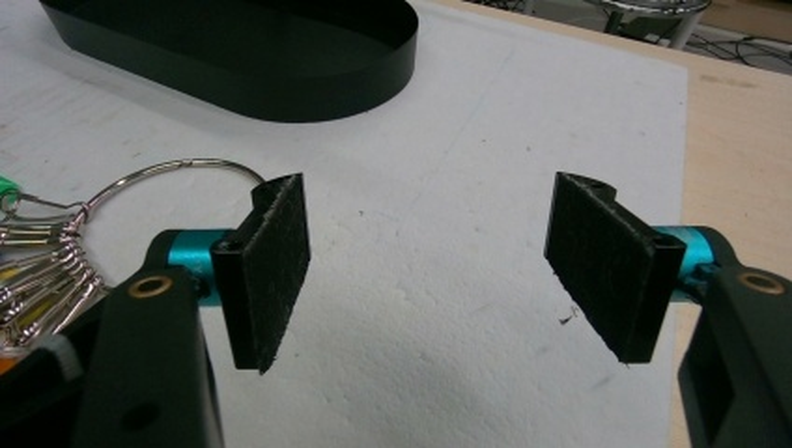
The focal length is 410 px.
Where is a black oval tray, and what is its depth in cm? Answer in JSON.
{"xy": [307, 60], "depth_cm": 29.1}
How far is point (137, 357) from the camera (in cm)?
5.5
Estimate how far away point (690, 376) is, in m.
0.07
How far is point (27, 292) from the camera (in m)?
0.15
